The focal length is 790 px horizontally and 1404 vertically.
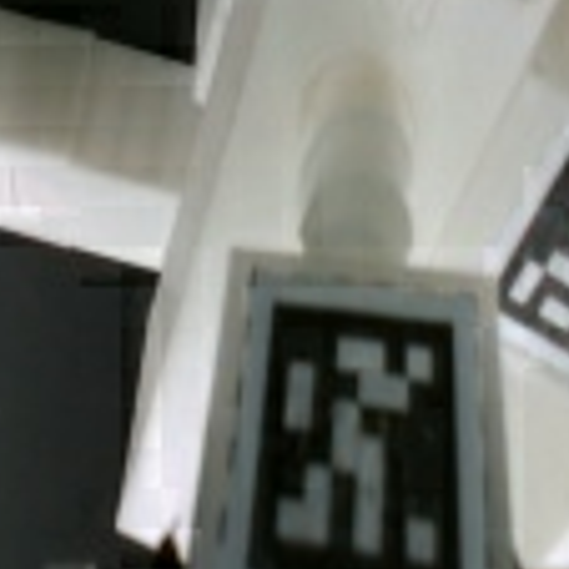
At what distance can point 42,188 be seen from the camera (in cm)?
21.5

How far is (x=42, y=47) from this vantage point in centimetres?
22.2

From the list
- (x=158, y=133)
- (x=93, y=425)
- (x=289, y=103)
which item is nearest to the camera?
(x=289, y=103)

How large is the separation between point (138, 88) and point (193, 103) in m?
0.02

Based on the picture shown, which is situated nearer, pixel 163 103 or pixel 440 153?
pixel 440 153

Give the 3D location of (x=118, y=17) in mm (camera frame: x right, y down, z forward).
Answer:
(-48, -43, 227)

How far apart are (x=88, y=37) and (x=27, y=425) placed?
12.7 centimetres

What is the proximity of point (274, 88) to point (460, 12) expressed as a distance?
0.079 feet

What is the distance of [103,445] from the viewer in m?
0.32

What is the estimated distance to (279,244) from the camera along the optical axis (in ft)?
0.35

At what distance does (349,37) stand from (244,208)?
0.02 m

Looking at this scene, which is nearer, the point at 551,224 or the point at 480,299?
the point at 480,299

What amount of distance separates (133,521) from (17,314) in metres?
0.16

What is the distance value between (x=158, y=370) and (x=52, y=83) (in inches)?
4.25

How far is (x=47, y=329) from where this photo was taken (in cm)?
29.2

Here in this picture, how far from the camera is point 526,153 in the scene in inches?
4.08

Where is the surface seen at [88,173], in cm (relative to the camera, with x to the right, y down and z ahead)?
(-5.2, -1.7, 21.2)

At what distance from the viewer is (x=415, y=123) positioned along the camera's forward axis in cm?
10.2

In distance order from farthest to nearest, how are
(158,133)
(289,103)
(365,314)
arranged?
1. (158,133)
2. (289,103)
3. (365,314)

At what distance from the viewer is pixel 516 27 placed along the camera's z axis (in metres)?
0.09

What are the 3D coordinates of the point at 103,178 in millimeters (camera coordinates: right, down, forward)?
(-48, -16, 212)

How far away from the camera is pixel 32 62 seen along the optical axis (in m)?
0.22

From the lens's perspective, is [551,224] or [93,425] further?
[93,425]
